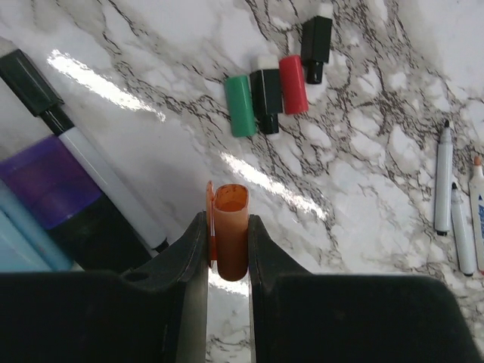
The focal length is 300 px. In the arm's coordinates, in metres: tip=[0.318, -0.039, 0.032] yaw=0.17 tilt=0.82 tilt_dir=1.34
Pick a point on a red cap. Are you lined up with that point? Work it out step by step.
Red cap: pixel (290, 64)
Spot straight below the gripper: (231, 222)
Gap right in the image ≈ 0.036 m
Gap up in the image ≈ 0.080 m
Image right, in the arm's axes = (cos(yaw), sin(yaw)) = (cos(0.17), sin(0.17)) = (0.986, 0.169)
Image up, in the arm's axes = (-sin(yaw), cos(yaw)) = (-0.169, 0.986)
Move = gap right · image right + gap up · image up = 0.036 · (0.986, 0.169) + 0.080 · (-0.169, 0.986) = (0.022, 0.085) m
New position = tip + move = (0.318, -0.039) + (0.022, 0.085) = (0.340, 0.046) m
Distance to move = √(0.022² + 0.085²) = 0.088 m
Lined up (within 0.02 m)? 0.088 ≥ 0.02, so no
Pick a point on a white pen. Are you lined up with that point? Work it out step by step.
White pen: pixel (444, 153)
Spot straight below the gripper: (231, 222)
Gap right in the image ≈ 0.171 m
Gap up in the image ≈ 0.032 m
Image right, in the arm's axes = (cos(yaw), sin(yaw)) = (cos(0.17), sin(0.17)) = (0.986, 0.169)
Image up, in the arm's axes = (-sin(yaw), cos(yaw)) = (-0.169, 0.986)
Move = gap right · image right + gap up · image up = 0.171 · (0.986, 0.169) + 0.032 · (-0.169, 0.986) = (0.163, 0.060) m
New position = tip + move = (0.318, -0.039) + (0.163, 0.060) = (0.481, 0.021) m
Distance to move = √(0.163² + 0.060²) = 0.174 m
Lined up (within 0.02 m)? 0.174 ≥ 0.02, so no
